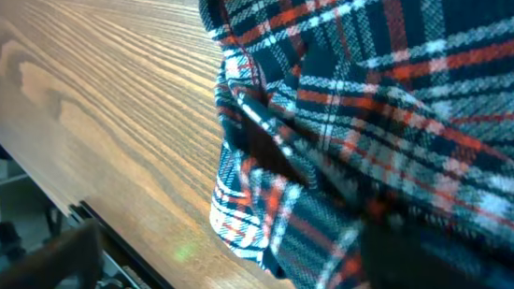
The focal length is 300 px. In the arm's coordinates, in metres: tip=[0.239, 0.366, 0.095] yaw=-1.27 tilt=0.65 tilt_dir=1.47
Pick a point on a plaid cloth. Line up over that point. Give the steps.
Plaid cloth: at (378, 77)
Where the gripper would land: (340, 156)
Gap right in the image: about 0.027 m
Gap up in the image: about 0.048 m
Image right, in the arm's axes = (cos(yaw), sin(yaw)) = (cos(-1.27), sin(-1.27)) = (0.296, -0.955)
Image up, in the arm's axes = (-sin(yaw), cos(yaw)) = (0.955, 0.296)
Move = gap right * image right + gap up * image up = 0.027 * (0.296, -0.955) + 0.048 * (0.955, 0.296) = (0.054, -0.012) m
Goal = tip + move = (0.239, 0.366) + (0.054, -0.012) = (0.293, 0.354) m
Length of the move = sqrt(0.054^2 + (-0.012)^2) = 0.055 m
Lined up to begin with (within 0.02 m)? 0.055 >= 0.02, so no
